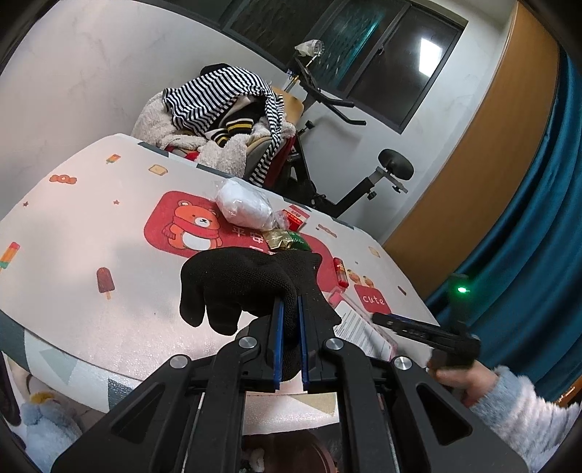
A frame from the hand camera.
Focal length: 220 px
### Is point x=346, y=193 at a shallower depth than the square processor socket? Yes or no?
I don't see any square processor socket in this image.

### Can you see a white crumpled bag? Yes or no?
Yes

